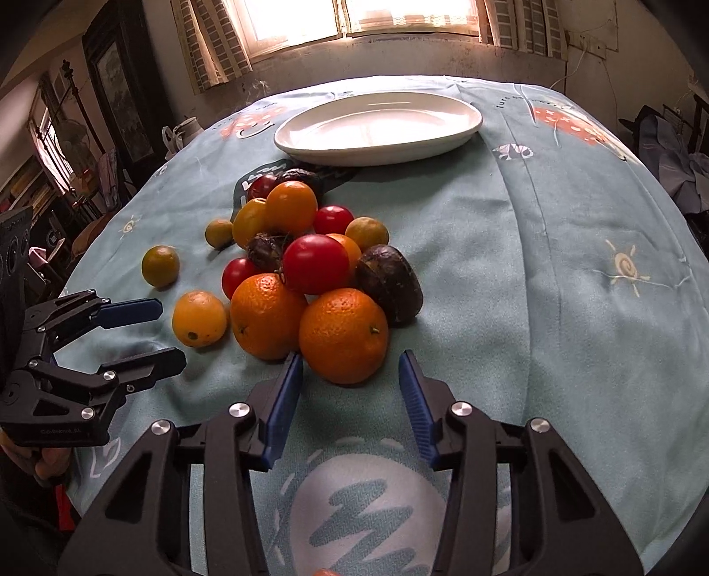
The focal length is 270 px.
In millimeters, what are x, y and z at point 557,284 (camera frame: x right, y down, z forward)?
(123, -3, 129)

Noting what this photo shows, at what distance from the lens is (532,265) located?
140 millimetres

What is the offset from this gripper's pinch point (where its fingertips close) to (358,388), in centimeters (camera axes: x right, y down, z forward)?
(0.2, 1.1, -0.5)

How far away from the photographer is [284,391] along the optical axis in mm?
91

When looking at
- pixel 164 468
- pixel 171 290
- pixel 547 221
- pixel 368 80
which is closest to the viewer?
pixel 164 468

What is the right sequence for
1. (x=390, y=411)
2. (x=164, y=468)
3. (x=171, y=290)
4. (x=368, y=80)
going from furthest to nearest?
(x=368, y=80), (x=171, y=290), (x=390, y=411), (x=164, y=468)

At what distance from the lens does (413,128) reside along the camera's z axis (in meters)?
0.290

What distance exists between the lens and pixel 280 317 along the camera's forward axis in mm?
124

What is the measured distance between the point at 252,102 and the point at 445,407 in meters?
1.340

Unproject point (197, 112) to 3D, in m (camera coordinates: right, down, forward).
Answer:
(-0.880, -1.013, 1.134)

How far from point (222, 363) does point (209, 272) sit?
0.092 metres

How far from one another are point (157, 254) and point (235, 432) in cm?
20.2

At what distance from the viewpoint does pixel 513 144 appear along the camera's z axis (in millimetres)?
229

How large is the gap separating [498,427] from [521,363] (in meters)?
0.051

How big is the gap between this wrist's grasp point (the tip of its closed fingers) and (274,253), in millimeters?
79

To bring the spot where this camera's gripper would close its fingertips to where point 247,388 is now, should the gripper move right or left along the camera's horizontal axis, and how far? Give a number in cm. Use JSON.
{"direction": "left", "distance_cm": 5.6}

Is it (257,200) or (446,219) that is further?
(257,200)

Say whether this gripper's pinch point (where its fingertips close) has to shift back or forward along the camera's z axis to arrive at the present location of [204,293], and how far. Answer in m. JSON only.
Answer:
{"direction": "forward", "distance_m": 0.026}

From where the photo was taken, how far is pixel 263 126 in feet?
1.309

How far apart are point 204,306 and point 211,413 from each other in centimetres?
6.3

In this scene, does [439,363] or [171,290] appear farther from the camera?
[171,290]

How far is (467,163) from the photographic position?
0.218 meters

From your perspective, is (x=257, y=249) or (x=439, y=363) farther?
(x=257, y=249)

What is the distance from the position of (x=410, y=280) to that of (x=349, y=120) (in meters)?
0.324

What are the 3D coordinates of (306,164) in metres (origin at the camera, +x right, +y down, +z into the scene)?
(-0.049, -0.138, 0.278)

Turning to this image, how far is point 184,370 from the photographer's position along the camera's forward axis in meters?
0.148

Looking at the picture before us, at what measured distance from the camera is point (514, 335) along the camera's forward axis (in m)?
0.112
